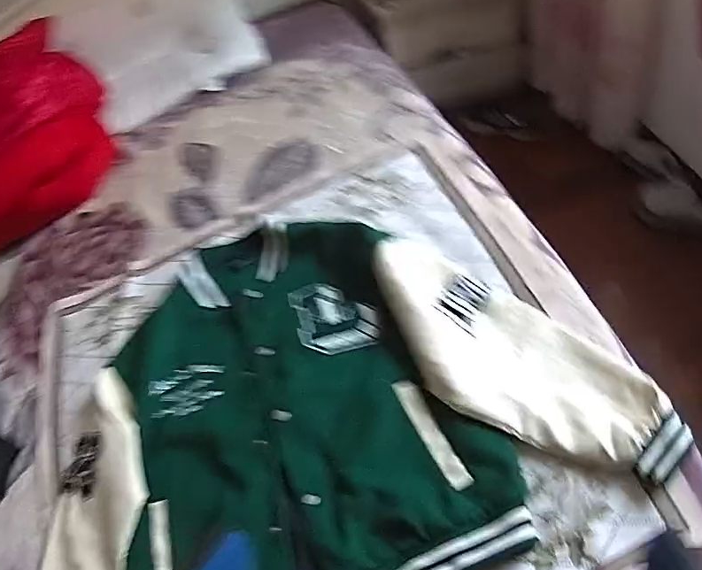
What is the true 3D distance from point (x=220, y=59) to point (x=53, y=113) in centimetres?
47 cm
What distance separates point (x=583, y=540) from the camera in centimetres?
51 cm
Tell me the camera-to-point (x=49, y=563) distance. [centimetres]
65 cm
